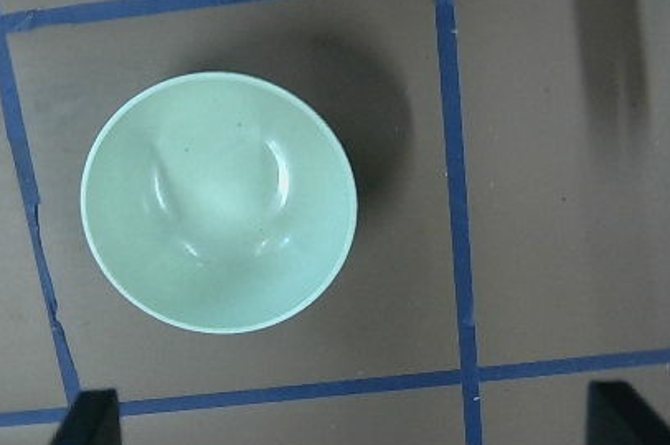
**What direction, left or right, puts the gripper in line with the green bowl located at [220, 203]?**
left

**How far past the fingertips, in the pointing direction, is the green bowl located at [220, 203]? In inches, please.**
10.6

